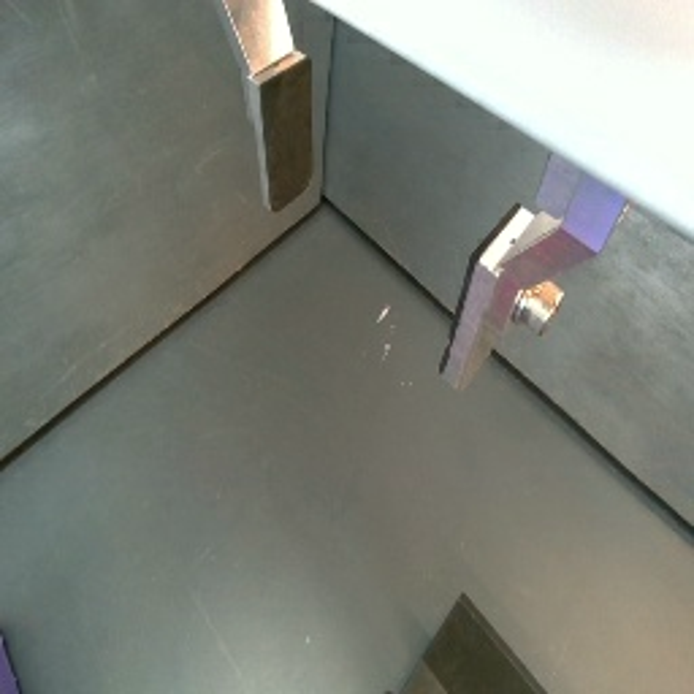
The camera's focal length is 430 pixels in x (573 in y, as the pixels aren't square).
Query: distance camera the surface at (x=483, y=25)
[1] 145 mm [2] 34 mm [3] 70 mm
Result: 3
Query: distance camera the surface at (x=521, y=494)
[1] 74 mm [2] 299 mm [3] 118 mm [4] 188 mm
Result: 2
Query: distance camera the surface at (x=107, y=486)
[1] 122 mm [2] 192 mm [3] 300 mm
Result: 3
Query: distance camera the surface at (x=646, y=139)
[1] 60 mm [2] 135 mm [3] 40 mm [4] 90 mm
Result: 1
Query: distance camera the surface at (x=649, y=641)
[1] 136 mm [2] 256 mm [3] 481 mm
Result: 2
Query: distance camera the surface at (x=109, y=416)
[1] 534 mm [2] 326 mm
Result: 2
